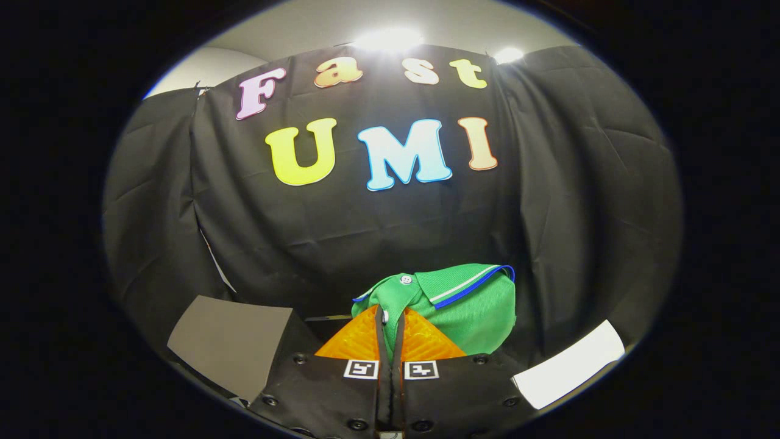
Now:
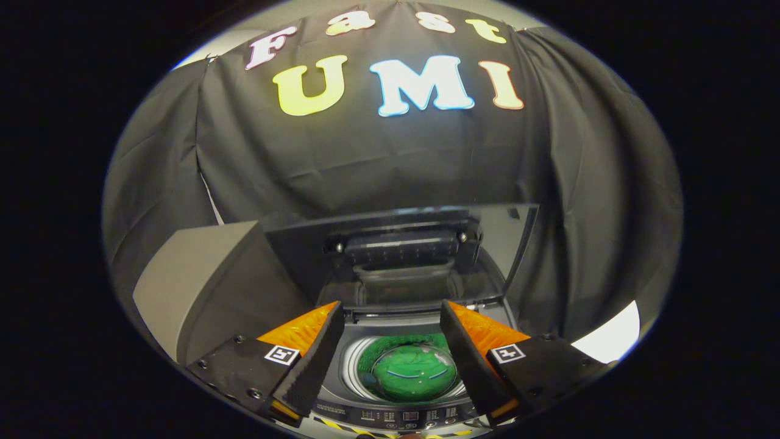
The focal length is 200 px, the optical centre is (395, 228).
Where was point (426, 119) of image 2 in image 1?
[409, 192]
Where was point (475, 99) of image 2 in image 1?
[453, 168]
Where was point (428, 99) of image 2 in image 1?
[411, 173]
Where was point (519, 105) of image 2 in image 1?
[493, 163]
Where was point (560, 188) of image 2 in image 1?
[529, 240]
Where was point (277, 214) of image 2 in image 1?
[278, 274]
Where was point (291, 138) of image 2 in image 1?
[288, 208]
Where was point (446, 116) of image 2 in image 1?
[427, 188]
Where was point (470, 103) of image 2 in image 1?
[448, 174]
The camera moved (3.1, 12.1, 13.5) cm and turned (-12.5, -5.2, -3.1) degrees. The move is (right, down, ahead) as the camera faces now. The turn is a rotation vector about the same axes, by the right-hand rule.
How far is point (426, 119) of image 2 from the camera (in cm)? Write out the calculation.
Match in image 1: (409, 192)
Lens distortion: too large to triangulate
Depth by eye: about 62.3 cm
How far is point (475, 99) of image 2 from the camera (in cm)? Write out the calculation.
Match in image 1: (453, 168)
Lens distortion: too large to triangulate
Depth by eye: about 56.5 cm
